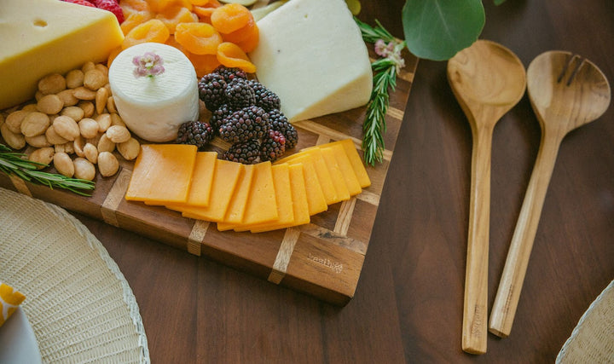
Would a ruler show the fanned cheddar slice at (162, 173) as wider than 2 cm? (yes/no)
Yes.

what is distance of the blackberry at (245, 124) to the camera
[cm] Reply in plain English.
Measured from the camera, the blackberry at (245, 124) is 44.5 cm away.

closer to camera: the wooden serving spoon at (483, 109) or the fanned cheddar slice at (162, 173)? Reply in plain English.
Of the wooden serving spoon at (483, 109) and the fanned cheddar slice at (162, 173), nearest the camera position is the fanned cheddar slice.

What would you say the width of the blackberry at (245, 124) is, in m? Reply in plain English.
The physical width of the blackberry at (245, 124) comes out to 0.020 m.

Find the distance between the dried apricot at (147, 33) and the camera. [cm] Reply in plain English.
The camera is separated from the dried apricot at (147, 33) by 47.8 cm.

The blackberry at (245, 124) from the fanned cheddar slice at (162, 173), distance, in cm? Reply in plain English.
In the real scene, the blackberry at (245, 124) and the fanned cheddar slice at (162, 173) are separated by 6.2 cm, point to point.

